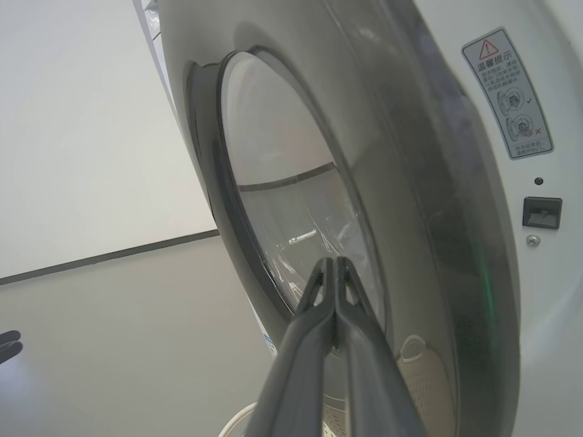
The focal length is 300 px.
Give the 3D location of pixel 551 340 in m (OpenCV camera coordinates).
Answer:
(0.172, 0.081, 0.175)

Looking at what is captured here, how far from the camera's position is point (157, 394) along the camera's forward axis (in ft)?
2.22

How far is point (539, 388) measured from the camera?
0.626 ft

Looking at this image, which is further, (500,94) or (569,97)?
(500,94)

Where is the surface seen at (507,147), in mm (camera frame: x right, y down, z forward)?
(130, -43, 164)

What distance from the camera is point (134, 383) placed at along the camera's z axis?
0.72m

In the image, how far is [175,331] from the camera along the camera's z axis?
2.846 feet

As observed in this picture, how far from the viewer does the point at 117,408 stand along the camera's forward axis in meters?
0.67

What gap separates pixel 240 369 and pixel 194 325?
0.25 meters

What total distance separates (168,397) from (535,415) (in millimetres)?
687

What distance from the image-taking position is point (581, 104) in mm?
125

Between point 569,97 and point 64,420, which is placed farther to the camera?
point 64,420

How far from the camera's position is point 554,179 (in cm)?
15.1

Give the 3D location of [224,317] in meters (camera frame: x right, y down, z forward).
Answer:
(-0.188, 0.284, 0.873)

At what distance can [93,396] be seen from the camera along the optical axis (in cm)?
70.8

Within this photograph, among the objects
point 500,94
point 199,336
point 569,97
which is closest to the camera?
point 569,97

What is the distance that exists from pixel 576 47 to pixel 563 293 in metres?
0.14

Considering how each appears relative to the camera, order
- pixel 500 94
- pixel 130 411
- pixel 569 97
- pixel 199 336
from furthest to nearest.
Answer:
pixel 199 336
pixel 130 411
pixel 500 94
pixel 569 97

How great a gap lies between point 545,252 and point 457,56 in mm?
134

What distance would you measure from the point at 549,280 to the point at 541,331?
0.127ft

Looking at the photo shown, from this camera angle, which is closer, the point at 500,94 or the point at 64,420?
the point at 500,94

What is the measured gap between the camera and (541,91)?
14.0 cm

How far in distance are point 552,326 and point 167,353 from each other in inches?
32.74
